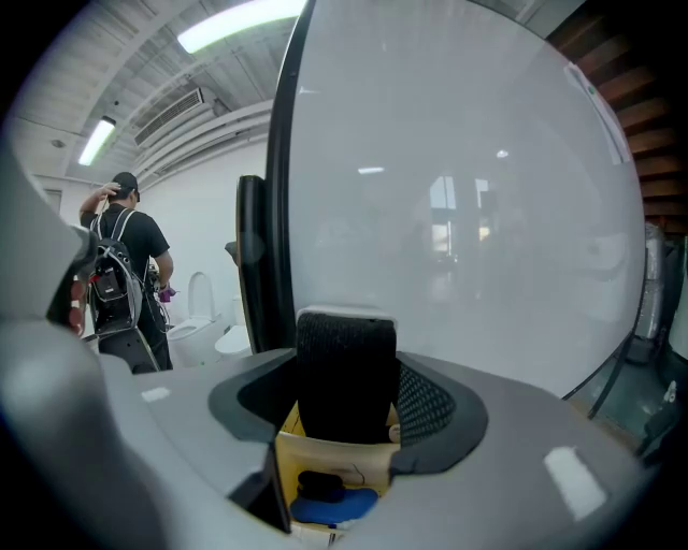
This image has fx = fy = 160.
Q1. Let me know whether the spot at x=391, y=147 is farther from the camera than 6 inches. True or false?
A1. false

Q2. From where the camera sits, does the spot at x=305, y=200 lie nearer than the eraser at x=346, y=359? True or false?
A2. false

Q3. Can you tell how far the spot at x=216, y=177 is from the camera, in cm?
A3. approximately 159.7 centimeters

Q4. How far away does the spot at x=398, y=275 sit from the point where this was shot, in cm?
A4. approximately 10.5 centimeters

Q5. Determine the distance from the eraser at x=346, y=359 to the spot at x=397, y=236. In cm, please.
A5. approximately 8.2 centimeters

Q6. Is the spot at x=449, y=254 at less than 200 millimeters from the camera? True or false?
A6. true

